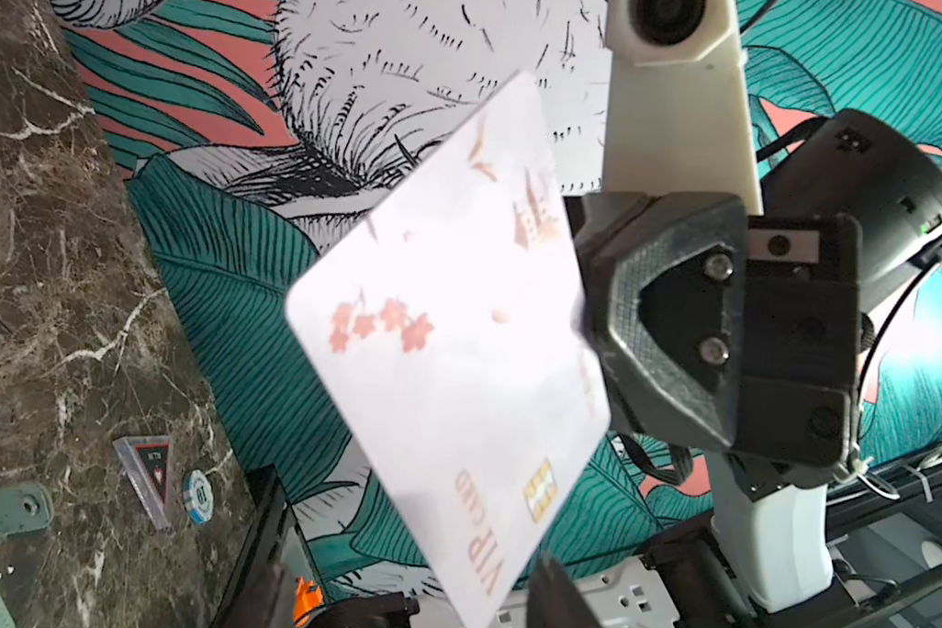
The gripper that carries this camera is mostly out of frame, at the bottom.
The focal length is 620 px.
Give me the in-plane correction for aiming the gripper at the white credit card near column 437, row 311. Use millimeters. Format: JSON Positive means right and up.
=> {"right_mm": 6, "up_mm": 37}
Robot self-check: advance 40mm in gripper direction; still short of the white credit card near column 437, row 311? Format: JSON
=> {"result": false}
